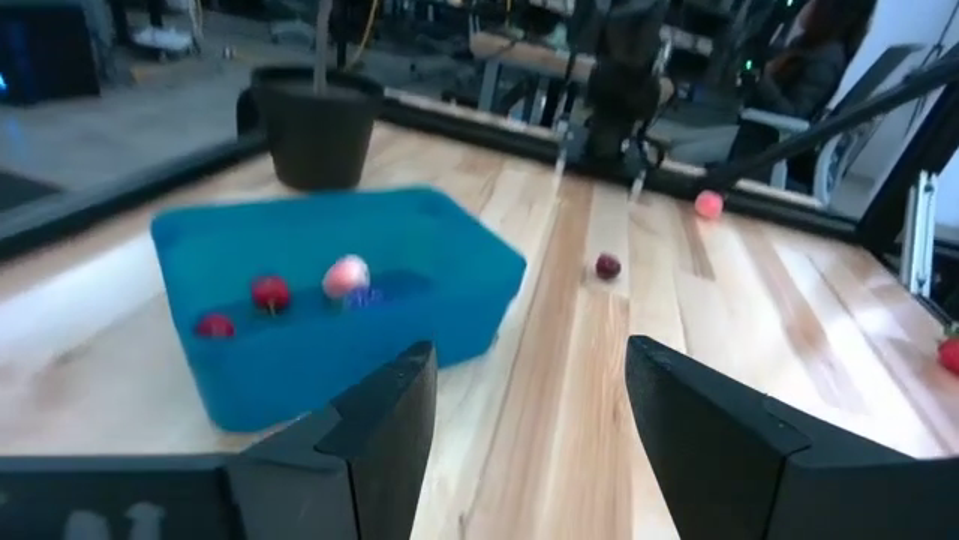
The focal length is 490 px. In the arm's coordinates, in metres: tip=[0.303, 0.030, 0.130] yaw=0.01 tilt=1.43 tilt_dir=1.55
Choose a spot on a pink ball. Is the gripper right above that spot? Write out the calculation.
Pink ball: pixel (348, 275)
Going straight down, the gripper lands: below the image
Gap right in the image ≈ -0.083 m
Gap up in the image ≈ 0.196 m
Image right, in the arm's axes = (cos(yaw), sin(yaw)) = (cos(0.01), sin(0.01)) = (1.000, 0.010)
Image up, in the arm's axes = (-sin(yaw), cos(yaw)) = (-0.010, 1.000)
Move = gap right × image right + gap up × image up = -0.083 × (1.000, 0.010) + 0.196 × (-0.010, 1.000) = (-0.085, 0.195) m
Goal = tip + move = (0.303, 0.030) + (-0.085, 0.195) = (0.218, 0.225) m
Distance to move = √((-0.085)² + 0.195²) = 0.213 m
Lined up (within 0.02 m)? 0.213 ≥ 0.02, so no
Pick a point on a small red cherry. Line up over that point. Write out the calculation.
Small red cherry: pixel (607, 263)
Going straight down, the gripper lands: below the image
Gap right in the image ≈ 0.124 m
Gap up in the image ≈ 0.307 m
Image right, in the arm's axes = (cos(yaw), sin(yaw)) = (cos(0.01), sin(0.01)) = (1.000, 0.010)
Image up, in the arm's axes = (-sin(yaw), cos(yaw)) = (-0.010, 1.000)
Move = gap right × image right + gap up × image up = 0.124 × (1.000, 0.010) + 0.307 × (-0.010, 1.000) = (0.121, 0.308) m
Goal = tip + move = (0.303, 0.030) + (0.121, 0.308) = (0.424, 0.338) m
Distance to move = √(0.121² + 0.308²) = 0.331 m
Lined up to begin with (within 0.02 m)? 0.331 ≥ 0.02, so no
